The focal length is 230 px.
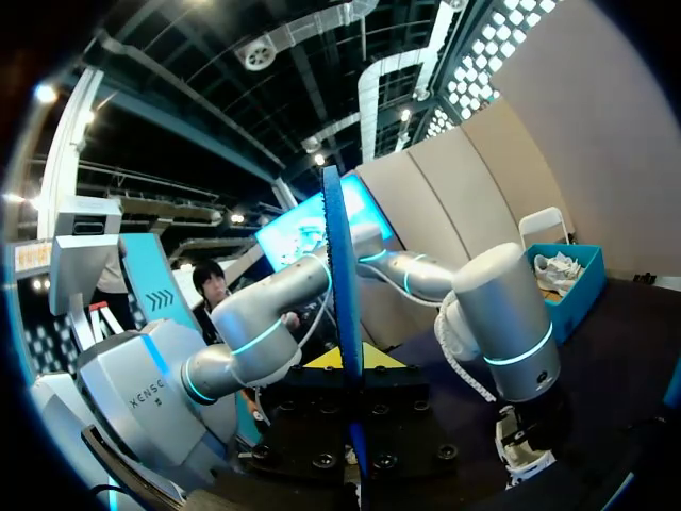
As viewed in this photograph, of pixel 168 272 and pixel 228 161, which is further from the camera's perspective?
pixel 228 161

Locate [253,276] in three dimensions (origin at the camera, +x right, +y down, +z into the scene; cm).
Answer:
(-117.0, 16.6, 238.3)

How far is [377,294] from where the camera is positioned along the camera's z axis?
215.7 centimetres

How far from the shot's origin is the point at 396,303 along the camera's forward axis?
6.977 ft

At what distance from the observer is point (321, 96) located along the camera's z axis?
381.1cm

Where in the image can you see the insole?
(343,309)

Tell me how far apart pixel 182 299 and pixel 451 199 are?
10.643ft

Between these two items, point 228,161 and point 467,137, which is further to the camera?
point 228,161

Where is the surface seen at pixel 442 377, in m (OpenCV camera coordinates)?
(0.285, 0.382, 0.632)

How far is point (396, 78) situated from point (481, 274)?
5739 mm

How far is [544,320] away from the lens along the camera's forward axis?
172 millimetres

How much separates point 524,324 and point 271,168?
6.047 meters

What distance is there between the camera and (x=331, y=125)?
463.0cm

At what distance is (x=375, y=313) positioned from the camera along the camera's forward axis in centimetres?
224.1

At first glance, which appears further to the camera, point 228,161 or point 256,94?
point 228,161

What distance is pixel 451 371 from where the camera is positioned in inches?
24.86

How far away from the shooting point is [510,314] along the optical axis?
17.9 cm

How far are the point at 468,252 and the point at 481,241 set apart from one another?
21.5 cm
